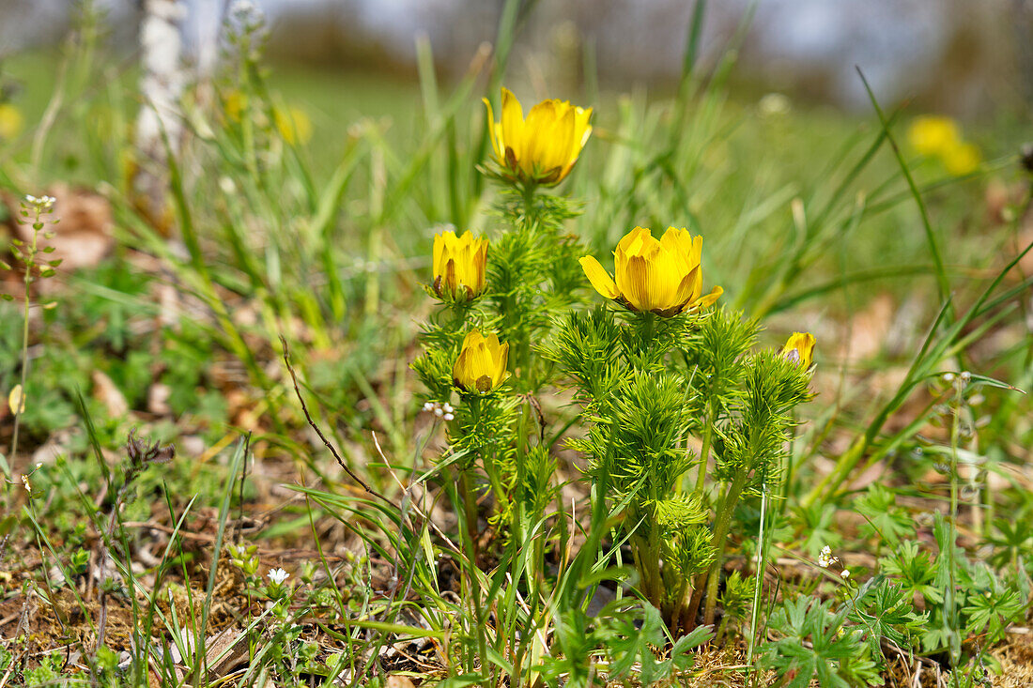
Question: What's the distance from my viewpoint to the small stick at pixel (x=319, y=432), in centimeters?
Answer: 29.9 cm

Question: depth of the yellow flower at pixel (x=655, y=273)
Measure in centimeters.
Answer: 27.1 cm

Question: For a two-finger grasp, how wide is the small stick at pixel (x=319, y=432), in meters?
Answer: 0.002 m

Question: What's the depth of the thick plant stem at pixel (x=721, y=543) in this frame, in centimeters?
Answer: 30.7 cm

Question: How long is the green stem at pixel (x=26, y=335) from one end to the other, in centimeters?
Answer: 10.4 cm

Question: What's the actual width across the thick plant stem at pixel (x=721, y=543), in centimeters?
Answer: 0.5 cm

